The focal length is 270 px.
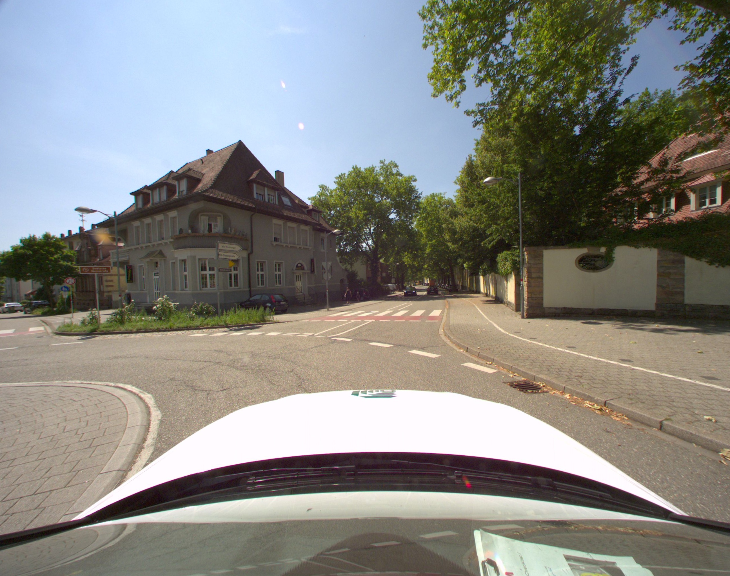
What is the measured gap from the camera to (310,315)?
16469 mm

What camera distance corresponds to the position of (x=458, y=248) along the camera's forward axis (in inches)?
818

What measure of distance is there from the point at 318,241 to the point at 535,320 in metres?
26.3

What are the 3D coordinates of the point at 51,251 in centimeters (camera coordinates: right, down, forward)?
(-3539, -378, 3033)

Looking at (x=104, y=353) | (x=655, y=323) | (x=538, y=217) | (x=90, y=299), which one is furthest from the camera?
(x=90, y=299)

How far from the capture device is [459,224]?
18835 mm

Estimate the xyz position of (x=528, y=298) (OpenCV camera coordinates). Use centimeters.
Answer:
(633, 49, 1092)

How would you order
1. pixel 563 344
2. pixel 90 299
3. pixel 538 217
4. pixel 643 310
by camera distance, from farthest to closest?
pixel 90 299
pixel 538 217
pixel 643 310
pixel 563 344

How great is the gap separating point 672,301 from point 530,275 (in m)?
4.18

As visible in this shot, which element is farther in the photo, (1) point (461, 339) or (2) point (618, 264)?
(2) point (618, 264)

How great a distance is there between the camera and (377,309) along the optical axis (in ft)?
62.2

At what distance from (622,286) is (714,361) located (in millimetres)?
6422

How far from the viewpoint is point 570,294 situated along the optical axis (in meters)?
10.6

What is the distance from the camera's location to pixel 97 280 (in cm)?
3237

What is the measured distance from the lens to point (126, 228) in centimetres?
2569

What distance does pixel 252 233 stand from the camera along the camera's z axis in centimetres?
2253

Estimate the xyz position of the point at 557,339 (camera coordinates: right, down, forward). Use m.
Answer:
(4.56, 1.29, 6.66)

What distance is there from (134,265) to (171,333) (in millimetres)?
19203

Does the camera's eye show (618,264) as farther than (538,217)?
No

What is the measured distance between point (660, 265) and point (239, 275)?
904 inches

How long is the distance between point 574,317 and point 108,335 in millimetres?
18271

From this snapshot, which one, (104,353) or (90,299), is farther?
(90,299)

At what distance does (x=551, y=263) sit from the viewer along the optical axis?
1077 cm
